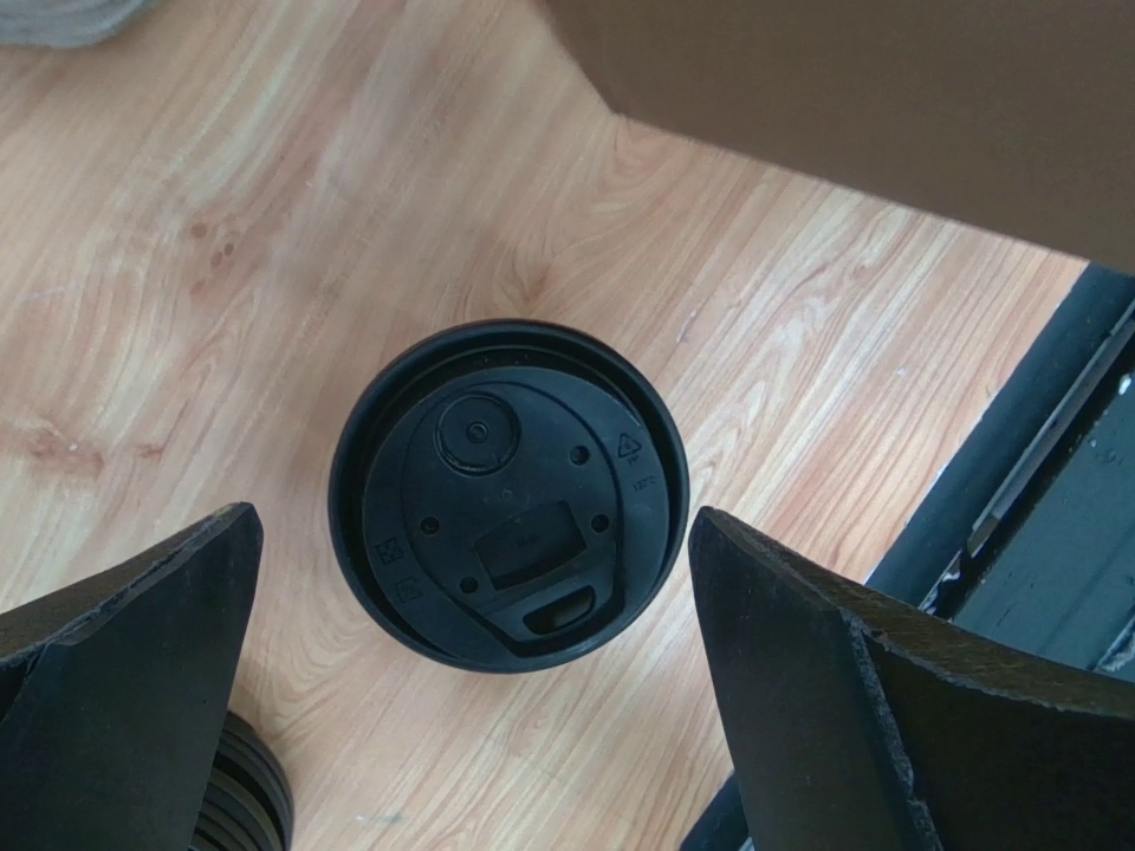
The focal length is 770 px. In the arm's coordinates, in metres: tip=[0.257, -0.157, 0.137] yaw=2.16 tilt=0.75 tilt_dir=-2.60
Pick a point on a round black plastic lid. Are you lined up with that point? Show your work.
Round black plastic lid: at (507, 465)
Where the gripper would land, going straight down: (471, 503)
Offset right in the image ≈ 0.007 m
Offset up in the image ≈ 0.009 m
Image right, in the arm's axes = (cos(yaw), sin(yaw)) = (cos(2.16), sin(2.16)) = (-0.556, 0.831)
Image up, in the arm's axes = (-sin(yaw), cos(yaw)) = (-0.831, -0.556)
Move = offset right × image right + offset up × image up = 0.007 × (-0.556, 0.831) + 0.009 × (-0.831, -0.556) = (-0.011, 0.001) m
Goal = tip + move = (0.257, -0.157) + (-0.011, 0.001) = (0.246, -0.156) m
Distance to move = √((-0.011)² + 0.001²) = 0.011 m
Lined up (within 0.02 m)? 0.011 < 0.02, so yes
